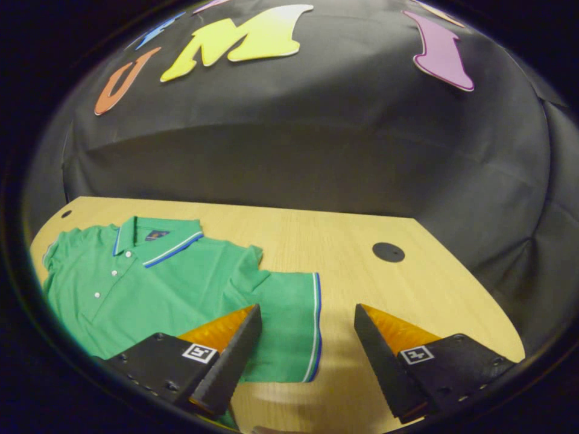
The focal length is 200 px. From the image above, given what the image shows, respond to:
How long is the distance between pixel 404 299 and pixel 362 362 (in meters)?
0.109

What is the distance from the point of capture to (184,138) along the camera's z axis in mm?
328

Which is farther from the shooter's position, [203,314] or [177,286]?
[177,286]

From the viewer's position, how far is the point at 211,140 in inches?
13.03

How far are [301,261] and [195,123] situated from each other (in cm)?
35.4

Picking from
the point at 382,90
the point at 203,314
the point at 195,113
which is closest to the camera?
the point at 203,314

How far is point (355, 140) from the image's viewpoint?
307 mm

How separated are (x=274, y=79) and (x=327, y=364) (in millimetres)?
446

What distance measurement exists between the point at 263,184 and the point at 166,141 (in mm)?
257

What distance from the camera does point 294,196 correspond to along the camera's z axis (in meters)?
0.393

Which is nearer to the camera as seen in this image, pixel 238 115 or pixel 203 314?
pixel 203 314

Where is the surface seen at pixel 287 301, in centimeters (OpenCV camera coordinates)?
(-0.4, 9.4, 17.3)

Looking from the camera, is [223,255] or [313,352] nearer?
[313,352]

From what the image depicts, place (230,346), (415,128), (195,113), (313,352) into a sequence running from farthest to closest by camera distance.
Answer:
(195,113), (415,128), (313,352), (230,346)

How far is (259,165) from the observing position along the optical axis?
35.7 cm

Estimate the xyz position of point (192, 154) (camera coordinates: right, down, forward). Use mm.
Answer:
(-207, -149, 348)

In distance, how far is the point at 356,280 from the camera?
0.218m

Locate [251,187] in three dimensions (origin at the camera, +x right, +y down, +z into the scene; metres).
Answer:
(-0.080, -0.068, 0.388)

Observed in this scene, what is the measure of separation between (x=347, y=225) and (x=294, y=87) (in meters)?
0.307

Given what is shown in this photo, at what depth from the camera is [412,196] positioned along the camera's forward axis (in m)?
0.358

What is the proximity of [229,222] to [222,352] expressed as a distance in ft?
0.953

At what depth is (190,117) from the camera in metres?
0.304

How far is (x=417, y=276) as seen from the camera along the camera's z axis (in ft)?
0.714
